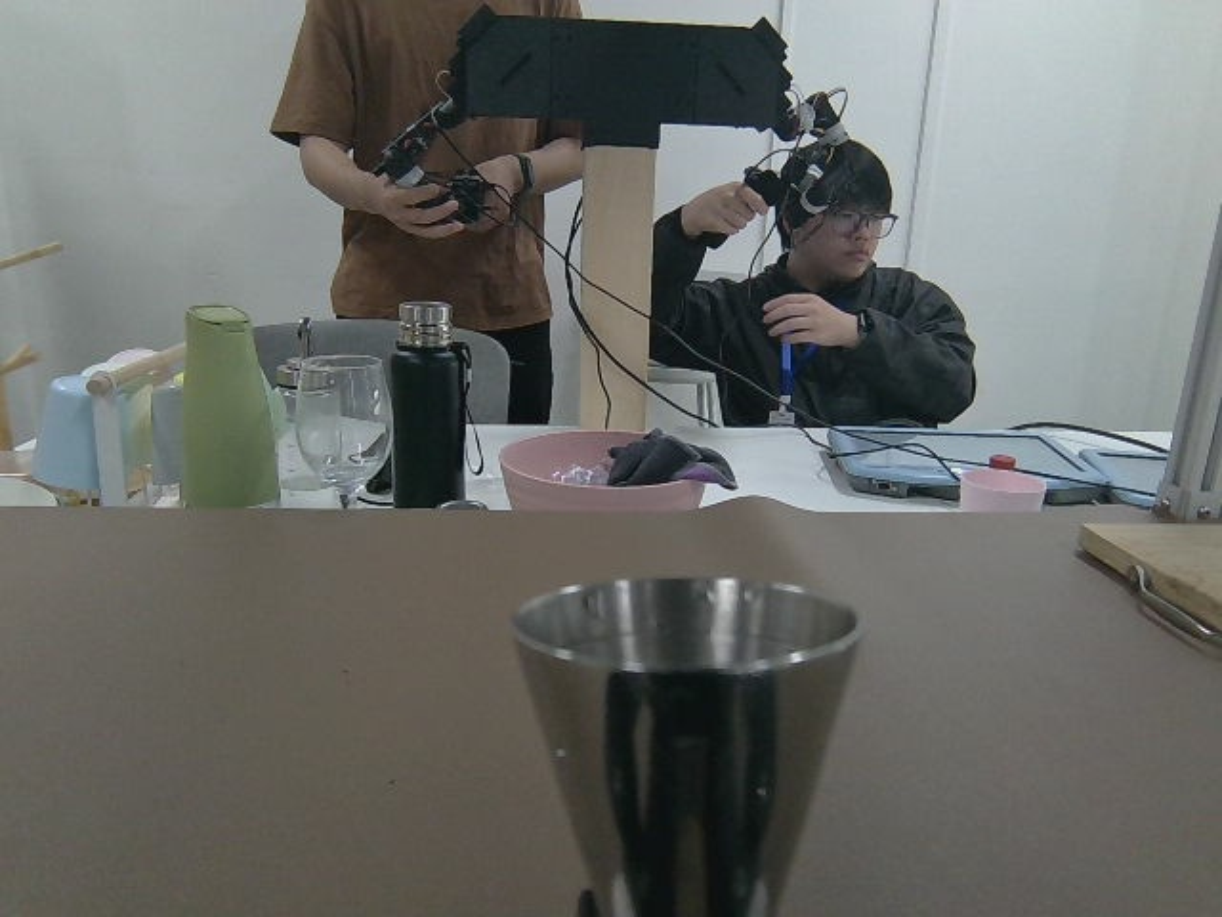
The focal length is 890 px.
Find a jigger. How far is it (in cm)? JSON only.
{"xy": [684, 696], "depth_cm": 14.5}
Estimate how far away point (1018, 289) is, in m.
2.687
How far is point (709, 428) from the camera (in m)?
1.347
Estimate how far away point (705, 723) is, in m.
0.146
